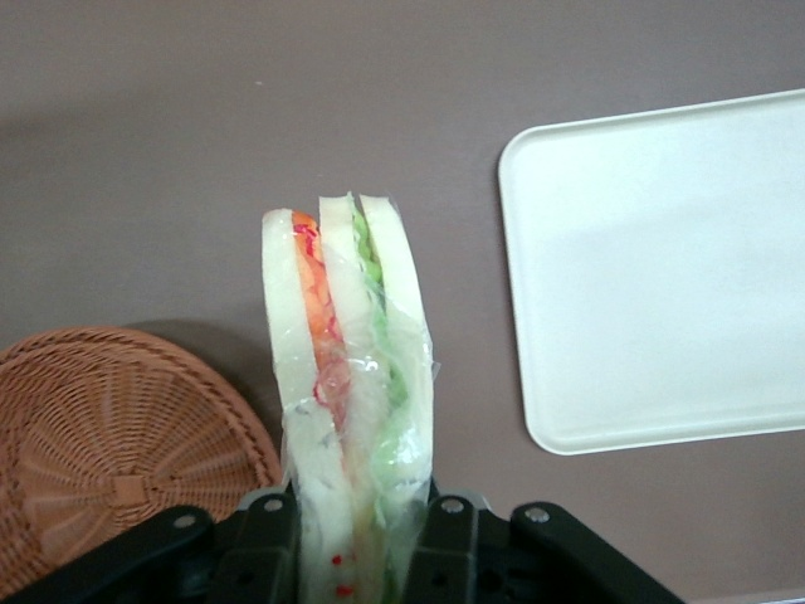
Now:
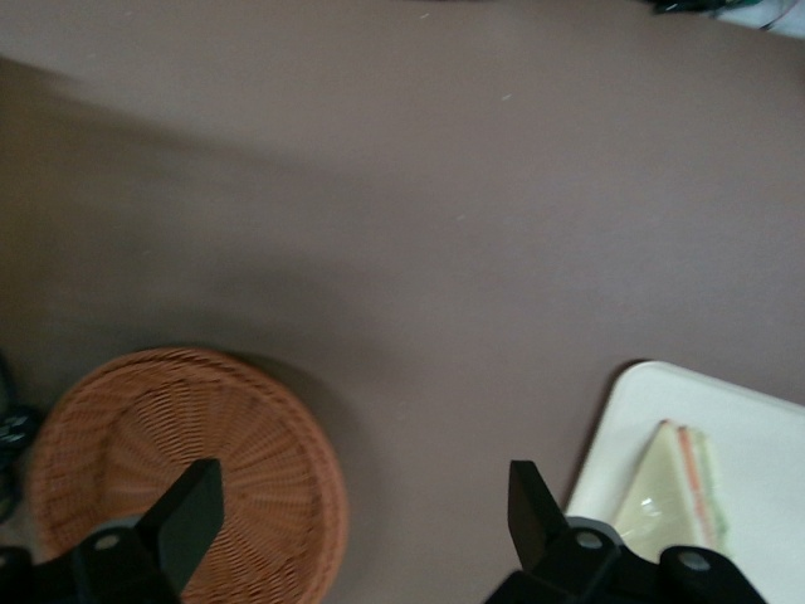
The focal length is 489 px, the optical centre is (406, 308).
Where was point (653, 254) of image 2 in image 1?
[474, 23]
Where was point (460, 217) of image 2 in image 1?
[260, 82]
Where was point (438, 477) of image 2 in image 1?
hidden
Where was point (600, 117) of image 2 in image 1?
out of view
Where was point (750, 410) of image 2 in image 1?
[659, 138]
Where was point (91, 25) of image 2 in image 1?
out of view
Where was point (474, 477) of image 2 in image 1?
hidden
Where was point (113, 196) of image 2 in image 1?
out of view
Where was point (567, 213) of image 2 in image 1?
[365, 24]
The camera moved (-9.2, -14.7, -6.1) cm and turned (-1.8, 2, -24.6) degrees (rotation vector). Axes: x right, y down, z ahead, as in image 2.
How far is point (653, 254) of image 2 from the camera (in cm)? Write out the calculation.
Same point in image 1: (474, 23)
Lens distortion: small
With the camera's turn undone = (474, 23) rotated by (1.8, -2, 24.6) degrees = (575, 57)
Shift in y = 57 - 254 = -197 px
Pixels from centre = 57 - 308 = -251 px
Depth = (focal length * move down - pixels from centre * move ahead) / shift = (489 * (-14.7) - (-251) * (-6.1)) / (-197) = (-7188.3 - 1531.1) / (-197) = -8719.4 / (-197) = 44.3 cm
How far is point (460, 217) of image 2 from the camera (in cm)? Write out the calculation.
Same point in image 1: (260, 82)
Lens distortion: small
With the camera's turn undone = (260, 82) rotated by (1.8, -2, 24.6) degrees = (353, 16)
Shift in y = 16 - 217 = -201 px
Pixels from centre = 16 - 308 = -292 px
Depth = (focal length * move down - pixels from centre * move ahead) / shift = (489 * (-14.7) - (-292) * (-6.1)) / (-201) = (-7188.3 - 1781.2) / (-201) = -8969.5 / (-201) = 44.6 cm
